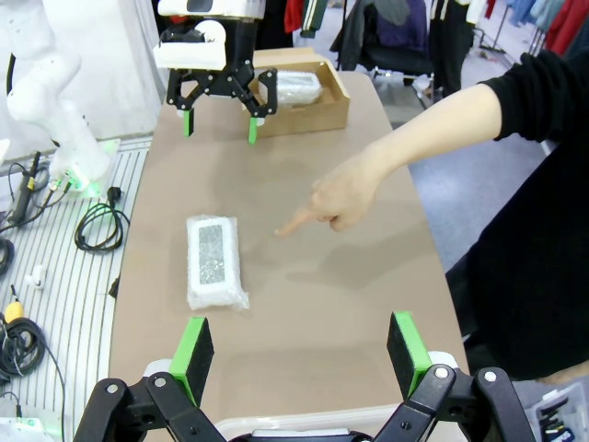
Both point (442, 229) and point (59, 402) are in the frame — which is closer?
point (59, 402)

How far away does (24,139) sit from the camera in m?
1.796

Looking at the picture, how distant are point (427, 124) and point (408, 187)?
266mm

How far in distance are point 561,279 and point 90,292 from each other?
3.098 feet

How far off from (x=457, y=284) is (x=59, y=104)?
109.2cm

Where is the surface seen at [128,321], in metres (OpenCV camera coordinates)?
(-0.289, 0.163, 0.519)

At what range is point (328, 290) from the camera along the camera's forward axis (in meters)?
0.557

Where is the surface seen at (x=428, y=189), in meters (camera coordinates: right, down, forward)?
(0.795, -0.231, 1.891)

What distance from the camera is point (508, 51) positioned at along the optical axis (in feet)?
10.032

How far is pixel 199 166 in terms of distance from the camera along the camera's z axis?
71.4cm

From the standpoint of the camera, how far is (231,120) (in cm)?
80.0

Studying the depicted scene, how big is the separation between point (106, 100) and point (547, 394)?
296.7cm

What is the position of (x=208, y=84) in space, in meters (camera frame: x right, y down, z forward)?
(-0.107, -0.177, 0.379)

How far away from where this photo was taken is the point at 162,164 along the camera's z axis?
28.37 inches

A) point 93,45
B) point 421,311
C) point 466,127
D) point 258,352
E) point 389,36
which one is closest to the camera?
point 466,127

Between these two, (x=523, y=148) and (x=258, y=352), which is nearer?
(x=258, y=352)

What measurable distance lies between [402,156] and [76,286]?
76.3 cm

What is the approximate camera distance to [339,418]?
0.370 m

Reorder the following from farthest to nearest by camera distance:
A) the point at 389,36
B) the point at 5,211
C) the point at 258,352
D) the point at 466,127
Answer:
the point at 389,36 > the point at 5,211 > the point at 258,352 > the point at 466,127

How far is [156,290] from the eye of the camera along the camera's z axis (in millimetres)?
554

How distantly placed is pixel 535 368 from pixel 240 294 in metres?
0.573

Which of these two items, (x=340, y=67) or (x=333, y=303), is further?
(x=340, y=67)

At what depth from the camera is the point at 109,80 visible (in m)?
1.640
